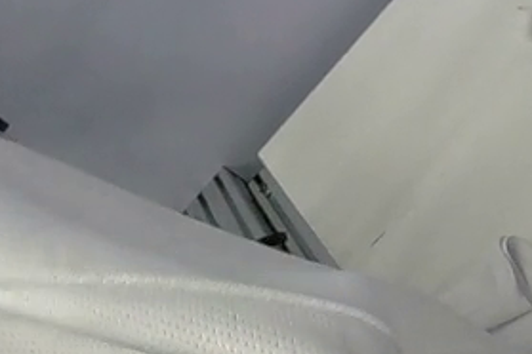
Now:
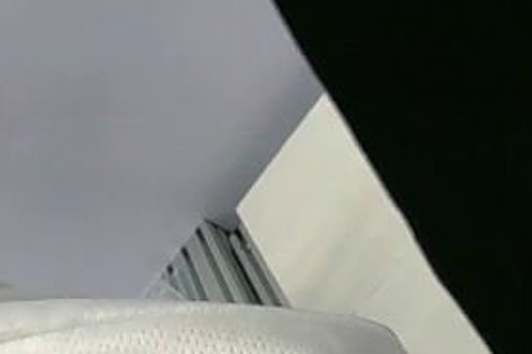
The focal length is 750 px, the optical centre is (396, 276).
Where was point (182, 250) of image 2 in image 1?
[198, 196]
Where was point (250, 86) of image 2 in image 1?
[283, 31]
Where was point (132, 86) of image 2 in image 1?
[167, 16]
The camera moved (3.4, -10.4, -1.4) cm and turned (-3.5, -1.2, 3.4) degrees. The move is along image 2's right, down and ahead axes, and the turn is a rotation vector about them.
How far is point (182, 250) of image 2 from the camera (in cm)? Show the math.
Same point in image 1: (198, 196)
Lens distortion: small
Corrected for the turn = (198, 196) rotated by (3.5, 1.2, -3.4) degrees = (207, 161)
Disparity in y = 161 − 250 = -89 px
Pixels from centre = 161 − 276 = -115 px
Depth = (focal length × move down − pixels from centre × move ahead) / disparity = (750 × (-10.4) − (-115) × (-1.4)) / (-89) = (-7800 − 161) / (-89) = -7961 / (-89) = 89.4 cm
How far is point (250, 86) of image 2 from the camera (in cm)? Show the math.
Same point in image 1: (283, 31)
Lens distortion: small
Corrected for the turn = (283, 31) rotated by (3.5, 1.2, -3.4) degrees = (281, -13)
Disparity in y = -13 − 86 = -99 px
Pixels from centre = -13 − 276 = -289 px
Depth = (focal length × move down − pixels from centre × move ahead) / disparity = (750 × (-10.4) − (-289) × (-1.4)) / (-99) = (-7800 − 404.6) / (-99) = -8204.6 / (-99) = 82.9 cm
